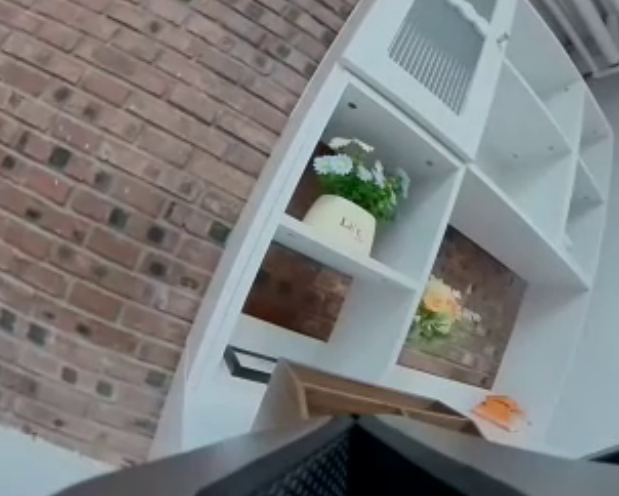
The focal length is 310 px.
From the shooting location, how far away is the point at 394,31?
0.460 m

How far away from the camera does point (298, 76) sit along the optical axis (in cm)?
75.0

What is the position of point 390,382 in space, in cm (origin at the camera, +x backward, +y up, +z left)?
(-75.2, -35.6, -20.8)

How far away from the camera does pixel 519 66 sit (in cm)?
82.8

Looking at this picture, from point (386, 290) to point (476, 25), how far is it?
0.606 metres

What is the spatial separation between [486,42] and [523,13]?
36.2 centimetres

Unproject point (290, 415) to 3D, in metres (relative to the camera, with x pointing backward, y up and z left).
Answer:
(-0.188, -0.109, 0.015)

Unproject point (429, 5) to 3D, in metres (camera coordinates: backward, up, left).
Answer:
(-0.493, 0.482, -0.218)

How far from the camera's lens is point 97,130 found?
0.595 m

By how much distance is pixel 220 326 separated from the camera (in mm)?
392

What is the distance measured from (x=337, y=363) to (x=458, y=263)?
1.920 feet

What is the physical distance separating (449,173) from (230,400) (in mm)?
532

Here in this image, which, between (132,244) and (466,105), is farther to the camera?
(132,244)

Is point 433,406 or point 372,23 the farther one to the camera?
point 372,23

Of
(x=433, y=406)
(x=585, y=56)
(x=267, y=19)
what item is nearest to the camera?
(x=433, y=406)

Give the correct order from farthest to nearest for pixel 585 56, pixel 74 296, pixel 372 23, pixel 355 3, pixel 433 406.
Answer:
pixel 585 56 → pixel 355 3 → pixel 74 296 → pixel 372 23 → pixel 433 406

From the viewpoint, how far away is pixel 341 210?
49.5 centimetres

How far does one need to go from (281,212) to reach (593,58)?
191.2 centimetres

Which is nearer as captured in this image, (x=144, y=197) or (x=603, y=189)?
(x=144, y=197)

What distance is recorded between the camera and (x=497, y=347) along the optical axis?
3.453 ft

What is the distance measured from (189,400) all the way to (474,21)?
857mm

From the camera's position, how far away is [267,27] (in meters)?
0.714

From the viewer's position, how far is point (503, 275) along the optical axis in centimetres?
105.0
